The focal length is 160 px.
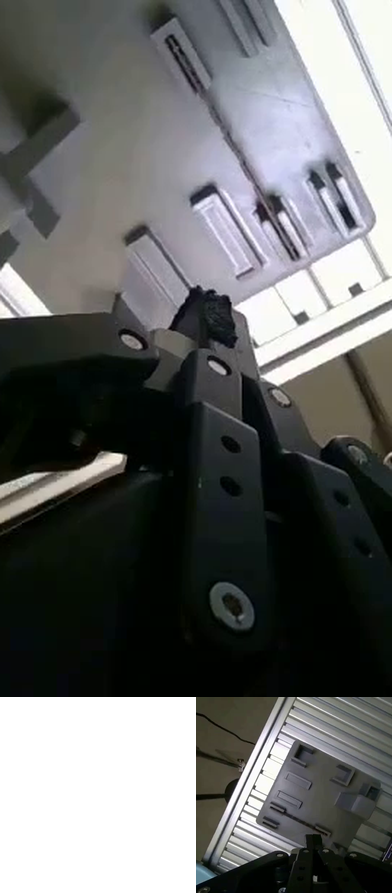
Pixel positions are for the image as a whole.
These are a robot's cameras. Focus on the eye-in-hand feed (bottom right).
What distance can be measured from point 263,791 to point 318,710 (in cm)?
21.8

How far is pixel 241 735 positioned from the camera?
1.170 metres

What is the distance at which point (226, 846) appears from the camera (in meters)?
0.376

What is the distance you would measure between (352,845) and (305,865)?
0.306 meters

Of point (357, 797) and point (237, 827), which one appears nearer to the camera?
point (357, 797)

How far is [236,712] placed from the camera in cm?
116.7

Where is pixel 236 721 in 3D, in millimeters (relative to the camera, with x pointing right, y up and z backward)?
(-411, 525, -1169)

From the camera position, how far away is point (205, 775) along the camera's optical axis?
119.6 cm

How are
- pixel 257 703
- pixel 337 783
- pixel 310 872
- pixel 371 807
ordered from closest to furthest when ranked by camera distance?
pixel 310 872
pixel 371 807
pixel 337 783
pixel 257 703

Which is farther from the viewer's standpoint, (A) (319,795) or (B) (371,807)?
(A) (319,795)

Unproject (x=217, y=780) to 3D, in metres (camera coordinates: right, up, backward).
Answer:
(-0.559, 0.105, -1.194)

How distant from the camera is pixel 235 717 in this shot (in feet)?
3.834

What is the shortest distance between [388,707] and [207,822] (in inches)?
49.15

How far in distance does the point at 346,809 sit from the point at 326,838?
0.135 m

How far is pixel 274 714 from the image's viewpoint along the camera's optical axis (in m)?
0.359

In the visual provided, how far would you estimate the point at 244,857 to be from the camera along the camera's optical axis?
37.8 centimetres

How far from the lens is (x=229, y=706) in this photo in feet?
3.833
